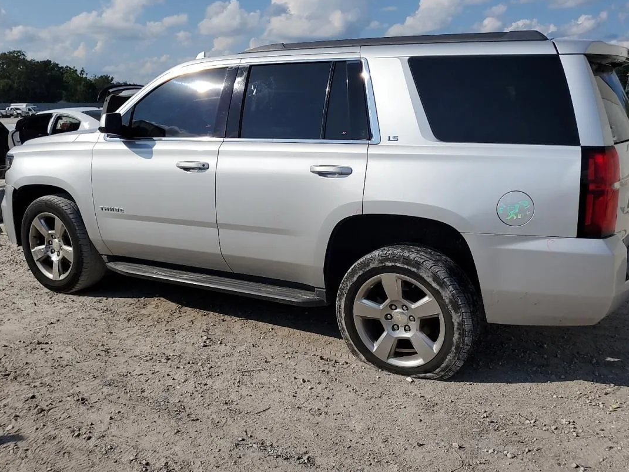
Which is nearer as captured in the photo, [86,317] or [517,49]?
[517,49]

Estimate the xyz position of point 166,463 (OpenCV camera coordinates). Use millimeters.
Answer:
(-688, 1055, 2792)

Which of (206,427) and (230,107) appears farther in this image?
(230,107)

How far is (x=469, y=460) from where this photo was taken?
2801 mm

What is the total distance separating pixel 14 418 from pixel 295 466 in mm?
1557

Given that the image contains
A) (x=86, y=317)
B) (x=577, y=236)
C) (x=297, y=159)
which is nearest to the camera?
(x=577, y=236)

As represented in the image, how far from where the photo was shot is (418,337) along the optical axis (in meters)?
3.51

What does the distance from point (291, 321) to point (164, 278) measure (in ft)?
3.31

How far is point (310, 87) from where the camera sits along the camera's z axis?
3871mm

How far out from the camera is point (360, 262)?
3621 mm

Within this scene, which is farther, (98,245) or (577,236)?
(98,245)

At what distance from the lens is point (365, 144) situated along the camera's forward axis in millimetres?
3554

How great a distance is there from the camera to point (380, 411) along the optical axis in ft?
10.7

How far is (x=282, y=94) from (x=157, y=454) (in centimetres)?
234

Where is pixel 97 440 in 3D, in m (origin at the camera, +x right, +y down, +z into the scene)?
(-1.07, 1.01, 2.98)

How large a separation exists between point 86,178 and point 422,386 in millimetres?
3006

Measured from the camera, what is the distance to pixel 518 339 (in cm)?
417

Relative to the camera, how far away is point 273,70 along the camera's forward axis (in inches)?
159

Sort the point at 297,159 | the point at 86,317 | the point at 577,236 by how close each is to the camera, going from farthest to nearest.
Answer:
the point at 86,317 → the point at 297,159 → the point at 577,236

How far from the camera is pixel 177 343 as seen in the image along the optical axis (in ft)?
13.6

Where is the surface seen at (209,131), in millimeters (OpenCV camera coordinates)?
(-747, -742, 4217)

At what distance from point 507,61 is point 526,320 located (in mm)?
1450

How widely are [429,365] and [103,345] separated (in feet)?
7.26
